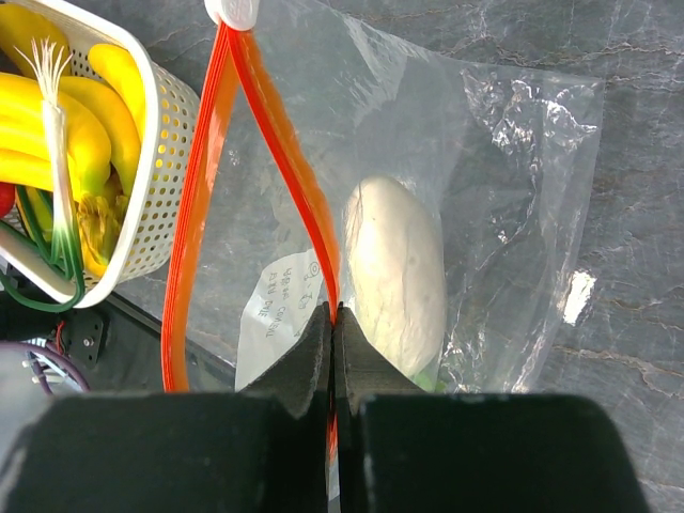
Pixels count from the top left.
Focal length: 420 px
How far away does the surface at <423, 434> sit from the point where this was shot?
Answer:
3.2 centimetres
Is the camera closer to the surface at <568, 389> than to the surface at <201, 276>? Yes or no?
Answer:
yes
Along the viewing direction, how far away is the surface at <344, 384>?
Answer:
8.2 centimetres
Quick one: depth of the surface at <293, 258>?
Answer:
36.3 centimetres
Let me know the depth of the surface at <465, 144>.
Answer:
29.3 centimetres
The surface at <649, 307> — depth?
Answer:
25.4 centimetres
